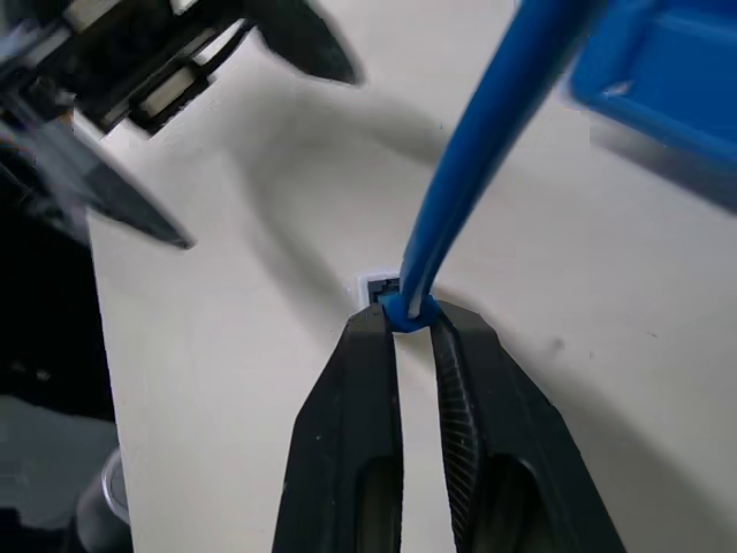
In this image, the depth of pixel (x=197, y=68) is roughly 0.168 meters.
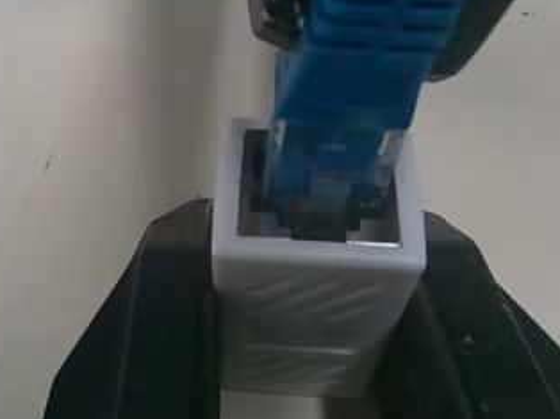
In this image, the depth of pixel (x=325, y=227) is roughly 0.072 meters.
